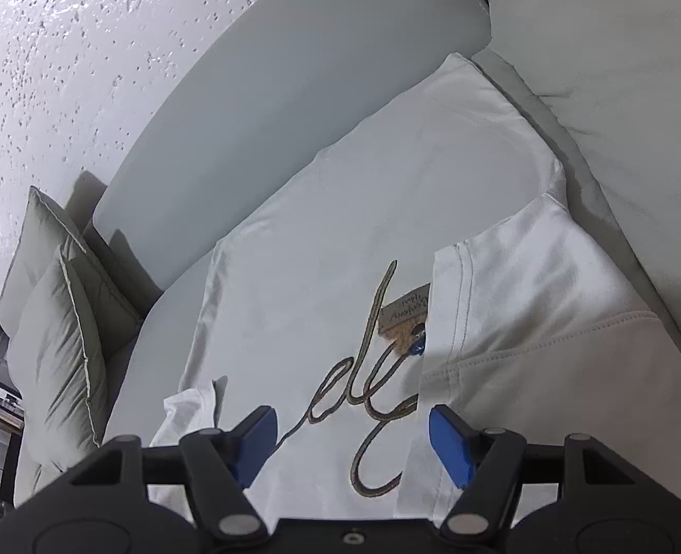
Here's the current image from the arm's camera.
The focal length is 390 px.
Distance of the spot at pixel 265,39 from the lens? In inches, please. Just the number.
18.2
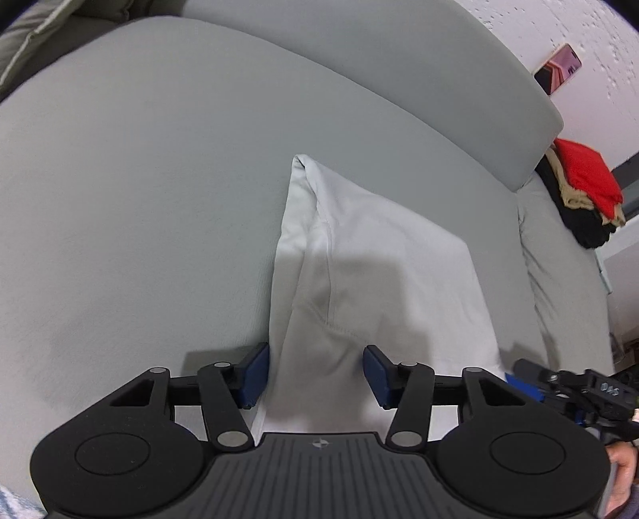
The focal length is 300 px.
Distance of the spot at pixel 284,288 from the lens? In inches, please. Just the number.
7.0
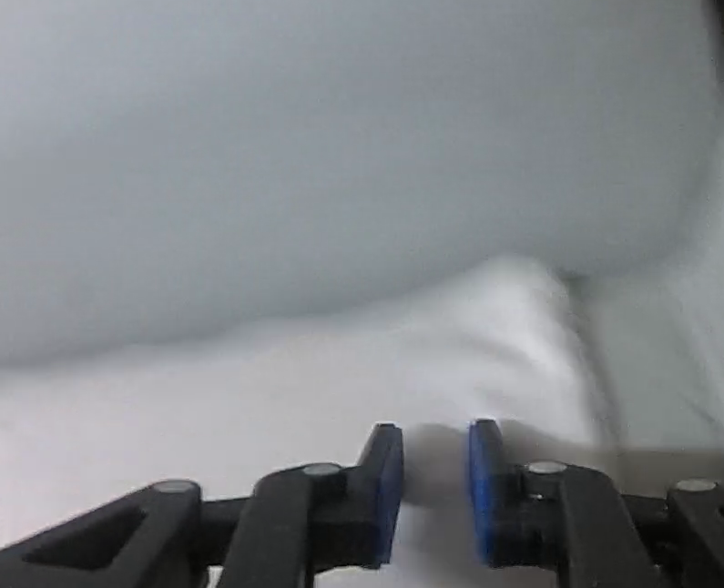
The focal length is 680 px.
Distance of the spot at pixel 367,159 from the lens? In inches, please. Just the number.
9.5
